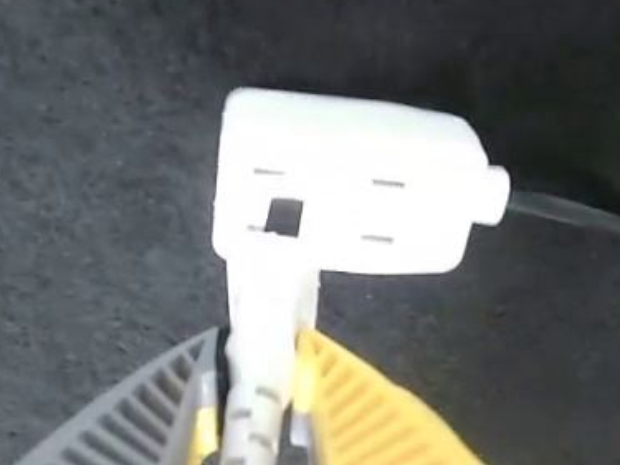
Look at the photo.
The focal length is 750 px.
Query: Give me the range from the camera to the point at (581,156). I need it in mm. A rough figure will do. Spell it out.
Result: one hundred fifty-nine millimetres
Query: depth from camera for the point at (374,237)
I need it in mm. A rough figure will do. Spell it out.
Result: one hundred thirty-five millimetres
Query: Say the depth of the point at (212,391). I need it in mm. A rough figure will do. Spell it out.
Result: one hundred fifteen millimetres
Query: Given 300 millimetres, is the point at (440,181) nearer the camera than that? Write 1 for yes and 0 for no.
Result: 1
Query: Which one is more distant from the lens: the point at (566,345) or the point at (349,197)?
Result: the point at (566,345)
